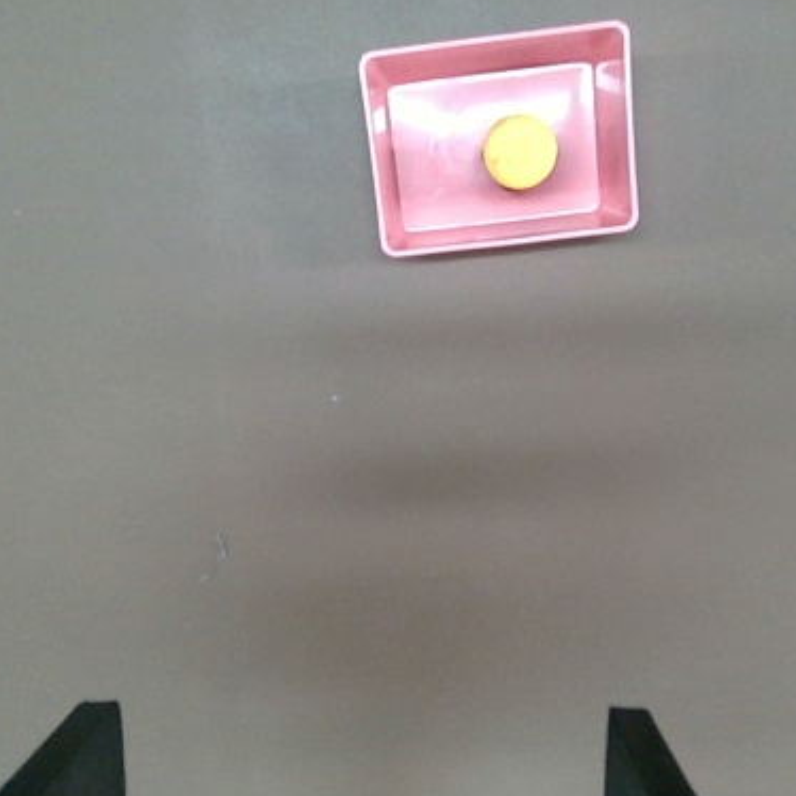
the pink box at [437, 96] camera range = 19.9 in.
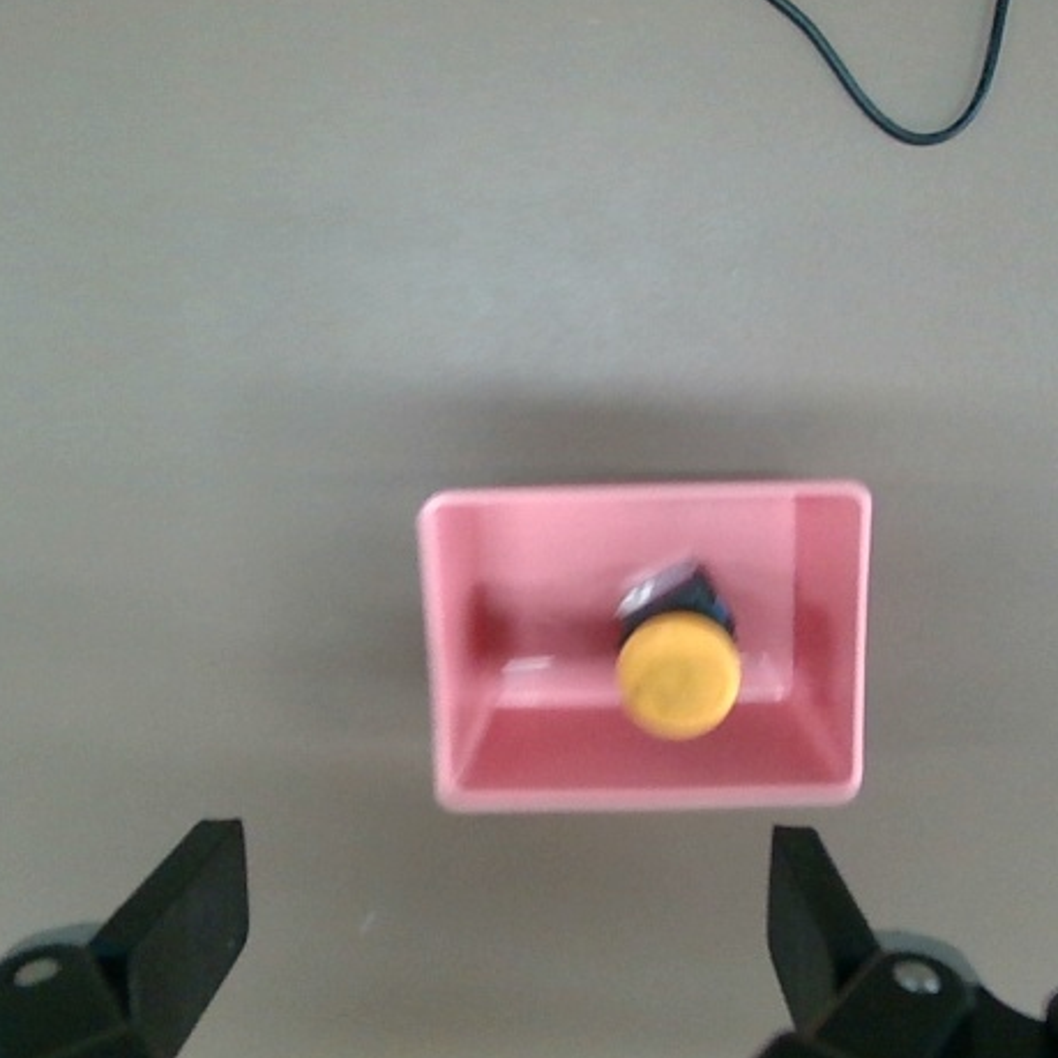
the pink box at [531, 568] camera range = 14.4 in.
